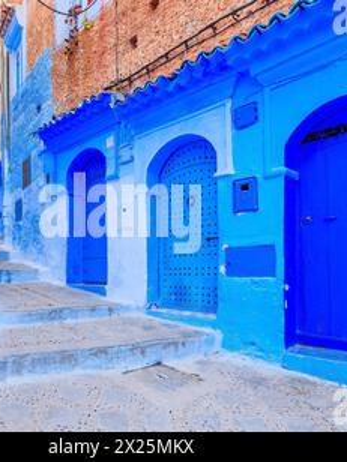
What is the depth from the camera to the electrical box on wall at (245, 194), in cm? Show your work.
Edge pixels: (245, 177), (245, 212)
Real span across the view ≈ 38.8 cm
Apparent span = 212 - 177 = 35 px
Focal length ≈ 360 px
Depth = focal length * real span / apparent span = 360 * 38.8 / 35 = 399.1 cm
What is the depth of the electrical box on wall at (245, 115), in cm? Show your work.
Edge pixels: (245, 103), (245, 128)
Real span across the view ≈ 27.9 cm
Apparent span = 128 - 103 = 25 px
Depth = focal length * real span / apparent span = 360 * 27.9 / 25 = 401.8 cm
